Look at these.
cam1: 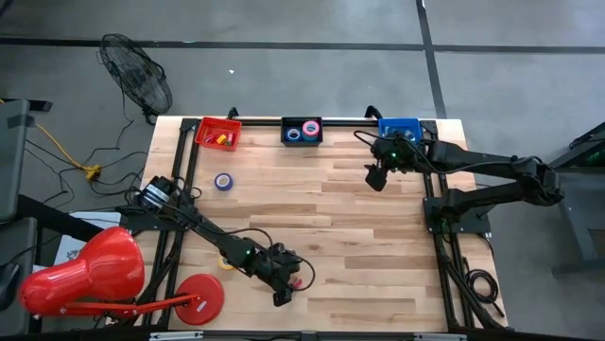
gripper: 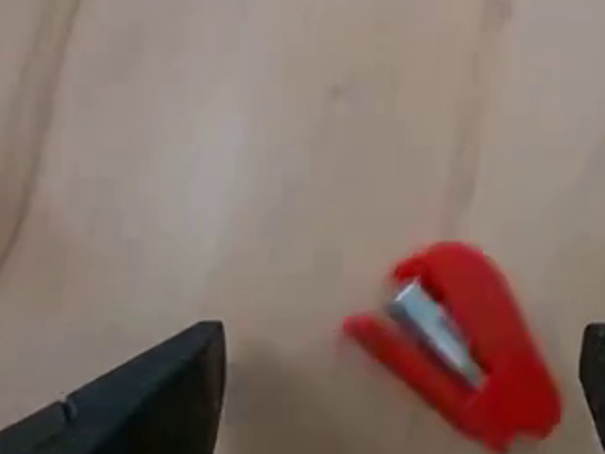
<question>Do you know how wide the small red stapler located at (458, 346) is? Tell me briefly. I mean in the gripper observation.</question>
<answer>Something like 0.025 m.</answer>
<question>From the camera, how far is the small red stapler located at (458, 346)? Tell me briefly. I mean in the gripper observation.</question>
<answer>The camera is 0.116 m from the small red stapler located at (458, 346).</answer>
